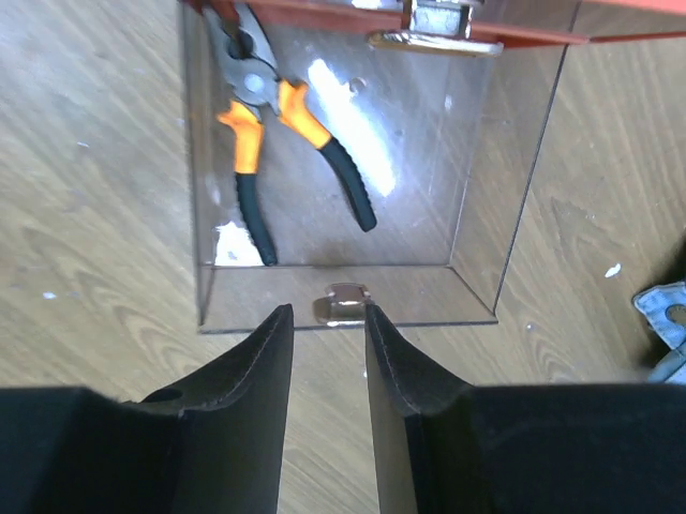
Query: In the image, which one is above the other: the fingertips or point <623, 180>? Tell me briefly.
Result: In the image, point <623, 180> is above the fingertips.
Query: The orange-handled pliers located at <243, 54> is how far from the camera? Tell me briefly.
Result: Estimated at 19.9 cm.
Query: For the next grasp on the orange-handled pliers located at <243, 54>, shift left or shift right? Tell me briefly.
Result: It's left for the orange-handled pliers located at <243, 54>.
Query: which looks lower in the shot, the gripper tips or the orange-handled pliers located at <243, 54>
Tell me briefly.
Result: The gripper tips are lower in the shot.
